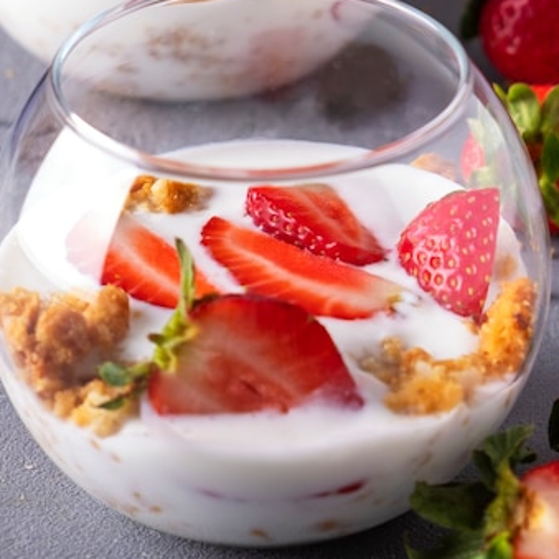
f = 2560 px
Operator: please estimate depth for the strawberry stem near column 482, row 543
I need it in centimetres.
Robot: 37.5 cm
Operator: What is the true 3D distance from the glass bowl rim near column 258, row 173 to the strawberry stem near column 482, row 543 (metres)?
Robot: 0.063 m
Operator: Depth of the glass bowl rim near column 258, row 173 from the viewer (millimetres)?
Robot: 373 mm
